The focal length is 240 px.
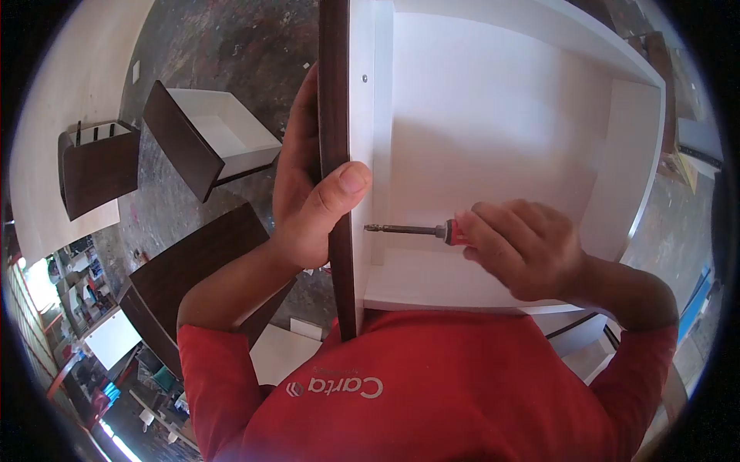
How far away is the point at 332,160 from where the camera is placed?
0.14 metres

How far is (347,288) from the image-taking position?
19.3 centimetres

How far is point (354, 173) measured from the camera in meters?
0.13

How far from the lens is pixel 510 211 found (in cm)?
17.0

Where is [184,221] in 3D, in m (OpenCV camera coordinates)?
(-1.041, -0.022, 1.055)

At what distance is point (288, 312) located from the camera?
3.609 ft

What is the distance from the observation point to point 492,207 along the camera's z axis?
18.4cm

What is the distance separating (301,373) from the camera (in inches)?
7.85

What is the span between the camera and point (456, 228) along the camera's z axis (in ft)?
0.64

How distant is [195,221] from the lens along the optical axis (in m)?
1.04

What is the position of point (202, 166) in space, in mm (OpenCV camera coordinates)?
(-393, -138, 453)
